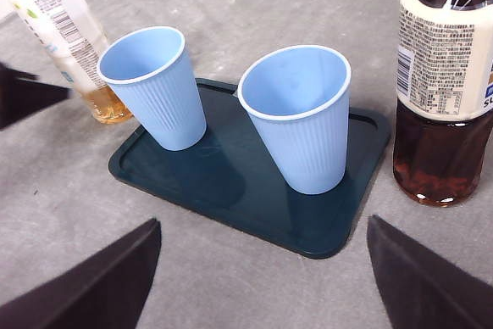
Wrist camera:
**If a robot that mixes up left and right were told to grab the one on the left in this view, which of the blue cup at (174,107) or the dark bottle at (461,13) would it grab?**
The dark bottle.

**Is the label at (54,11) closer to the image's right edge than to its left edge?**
No.

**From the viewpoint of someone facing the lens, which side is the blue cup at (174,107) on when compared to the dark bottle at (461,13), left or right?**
Right.

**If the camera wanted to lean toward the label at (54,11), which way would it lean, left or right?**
Left.

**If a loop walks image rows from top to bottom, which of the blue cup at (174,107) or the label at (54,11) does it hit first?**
The label.

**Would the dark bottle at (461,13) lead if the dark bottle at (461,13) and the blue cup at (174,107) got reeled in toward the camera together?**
Yes.

